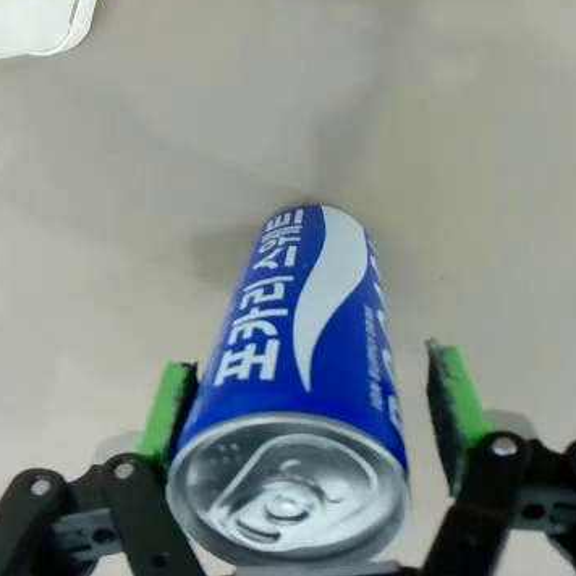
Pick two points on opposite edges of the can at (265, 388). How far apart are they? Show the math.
True size ≈ 4.4 cm
Edges: (197, 395), (393, 377)
Apparent size = √((393 - 197)² + (395 - 377)²) = 197 px
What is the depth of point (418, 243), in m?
0.228
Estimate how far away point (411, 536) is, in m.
0.286
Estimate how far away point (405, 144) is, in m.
0.214
